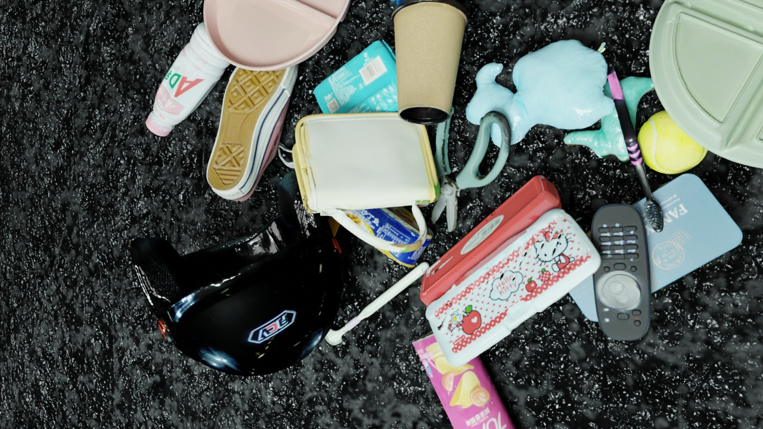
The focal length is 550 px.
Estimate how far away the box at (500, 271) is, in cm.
60.8
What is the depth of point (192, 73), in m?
0.807
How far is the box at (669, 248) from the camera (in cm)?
57.3
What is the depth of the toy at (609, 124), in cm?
59.6
